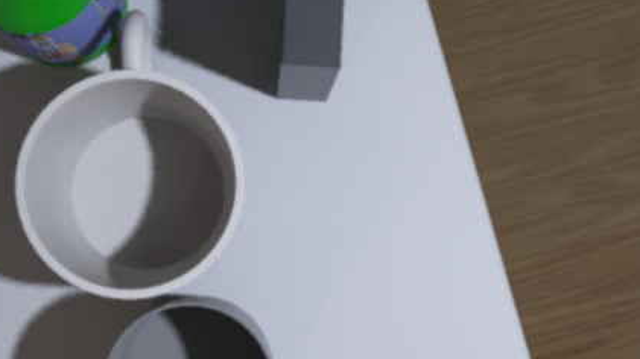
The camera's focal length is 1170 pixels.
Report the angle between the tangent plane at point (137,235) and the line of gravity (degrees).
Approximately 90 degrees

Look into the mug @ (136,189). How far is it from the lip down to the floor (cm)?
Approximately 7cm

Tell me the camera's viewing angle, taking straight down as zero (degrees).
Approximately 5 degrees

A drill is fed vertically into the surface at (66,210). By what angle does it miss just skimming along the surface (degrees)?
Approximately 13 degrees

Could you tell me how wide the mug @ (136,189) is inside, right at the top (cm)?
Approximately 8cm

